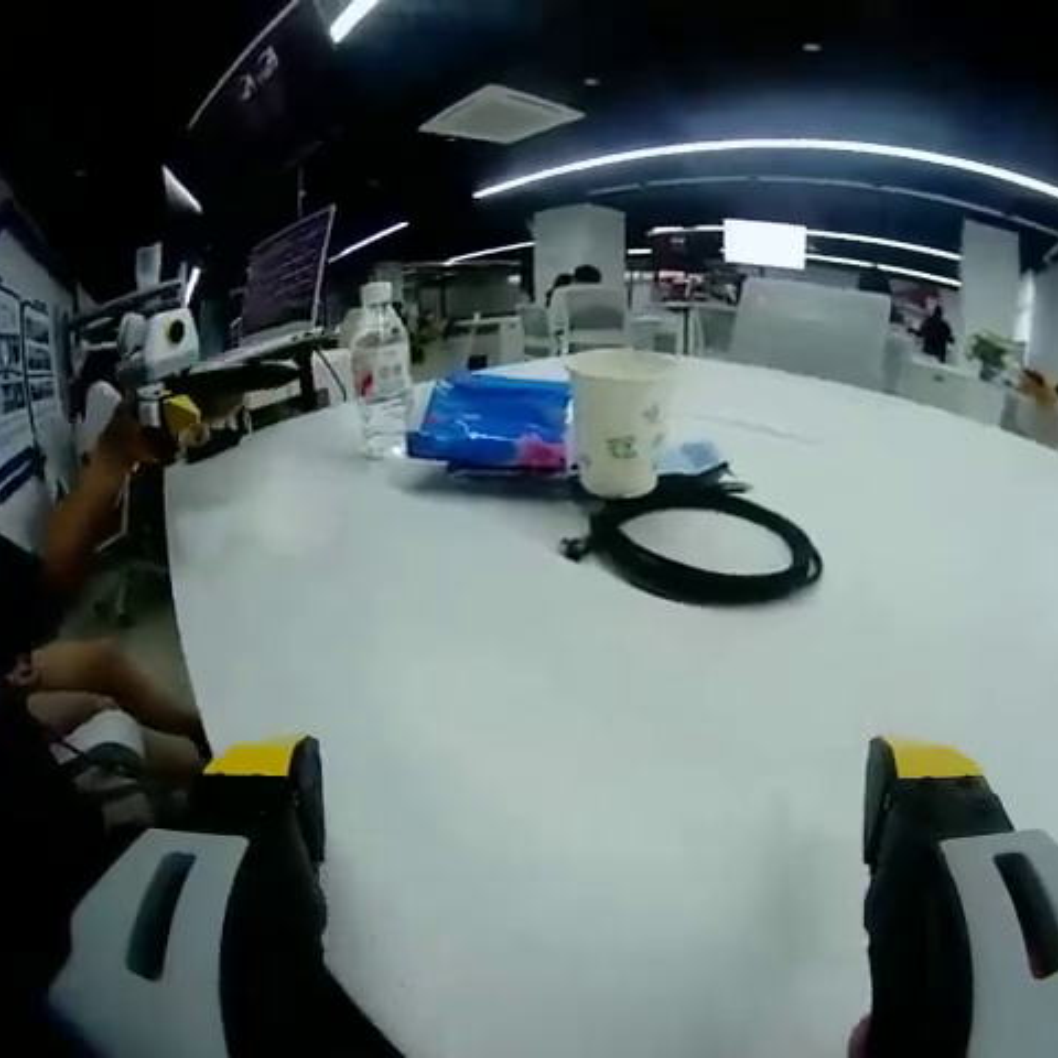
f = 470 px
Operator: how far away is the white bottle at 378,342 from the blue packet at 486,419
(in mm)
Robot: 152 millimetres
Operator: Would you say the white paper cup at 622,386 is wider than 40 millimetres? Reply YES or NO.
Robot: YES
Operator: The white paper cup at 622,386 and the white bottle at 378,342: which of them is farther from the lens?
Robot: the white bottle
